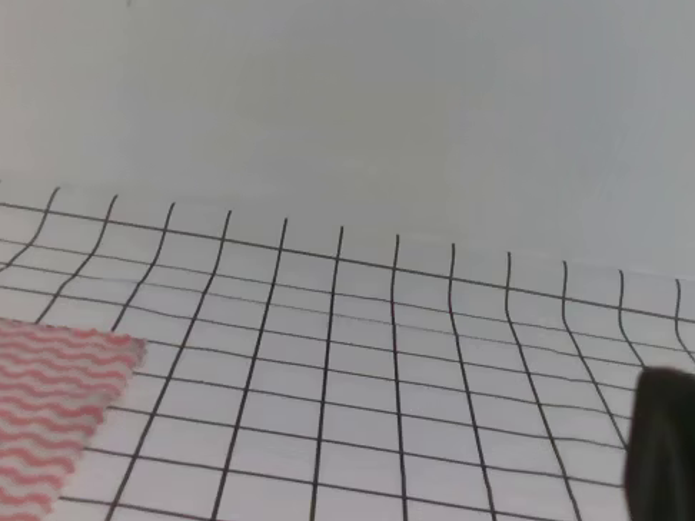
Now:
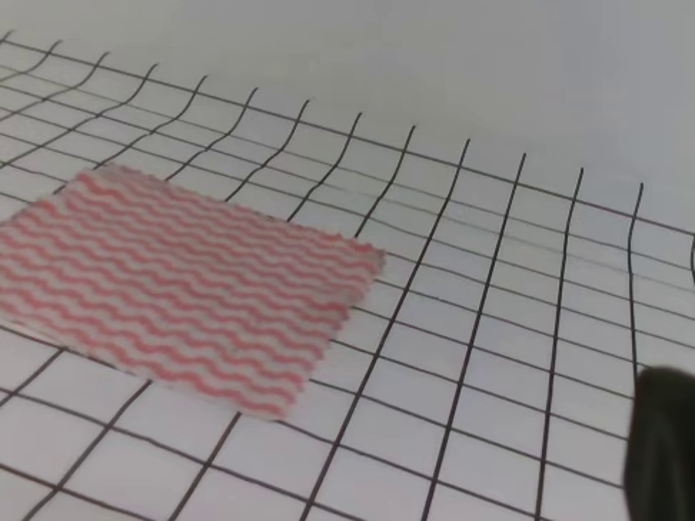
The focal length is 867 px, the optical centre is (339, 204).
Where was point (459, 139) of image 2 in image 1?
[220, 212]
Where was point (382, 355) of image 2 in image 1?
[141, 455]
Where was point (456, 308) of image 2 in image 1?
[222, 389]
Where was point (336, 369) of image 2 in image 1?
[90, 481]
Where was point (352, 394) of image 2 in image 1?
[107, 505]
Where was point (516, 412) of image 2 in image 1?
[283, 490]
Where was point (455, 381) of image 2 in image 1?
[220, 468]
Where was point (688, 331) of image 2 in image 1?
[447, 373]
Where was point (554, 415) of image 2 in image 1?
[321, 485]
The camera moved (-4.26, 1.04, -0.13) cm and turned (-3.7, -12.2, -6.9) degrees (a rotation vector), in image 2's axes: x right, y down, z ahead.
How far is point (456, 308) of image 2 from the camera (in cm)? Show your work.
Same point in image 1: (222, 389)
Lens distortion: small
Without the rotation = (222, 389) rotated by (3.7, 12.2, 6.9) degrees = (390, 326)
Shift in x = 390 - 456 = -66 px
Pixels from centre = 390 - 339 = 51 px
Depth = (focal length * move right - pixels from centre * move ahead) / shift = (867 * (-4.26) - 51 * (-0.13)) / (-66) = (-3693.42 - (-6.63)) / (-66) = -3686.79 / (-66) = 55.9 cm
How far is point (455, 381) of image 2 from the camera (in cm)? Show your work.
Same point in image 1: (220, 468)
Lens distortion: small
Without the rotation = (220, 468) rotated by (3.7, 12.2, 6.9) degrees = (379, 401)
Shift in x = 379 - 455 = -76 px
Pixels from centre = 379 - 339 = 40 px
Depth = (focal length * move right - pixels from centre * move ahead) / shift = (867 * (-4.26) - 40 * (-0.13)) / (-76) = (-3693.42 - (-5.2)) / (-76) = -3688.22 / (-76) = 48.5 cm
